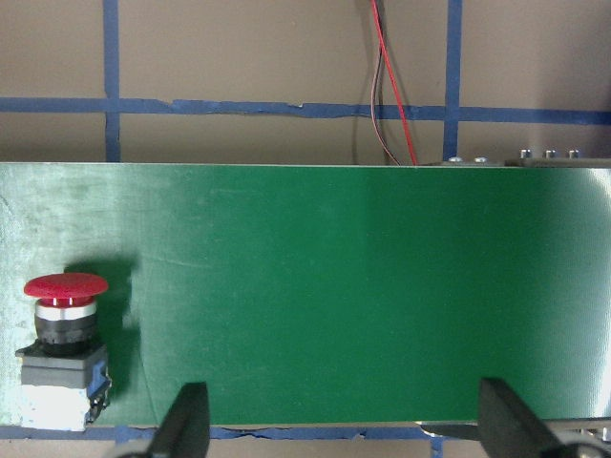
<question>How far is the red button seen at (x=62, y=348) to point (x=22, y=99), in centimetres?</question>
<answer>Just about 18.0 centimetres.</answer>
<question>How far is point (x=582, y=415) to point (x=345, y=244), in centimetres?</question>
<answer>Just about 17.6 centimetres.</answer>
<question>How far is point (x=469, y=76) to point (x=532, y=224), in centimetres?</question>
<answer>Just about 11.9 centimetres.</answer>
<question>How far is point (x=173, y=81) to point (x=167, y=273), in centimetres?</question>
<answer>Just about 13.8 centimetres.</answer>
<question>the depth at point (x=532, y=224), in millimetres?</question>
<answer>I'd estimate 254 millimetres.</answer>
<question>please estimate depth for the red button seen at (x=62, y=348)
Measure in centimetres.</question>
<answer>Roughly 23.3 centimetres.</answer>
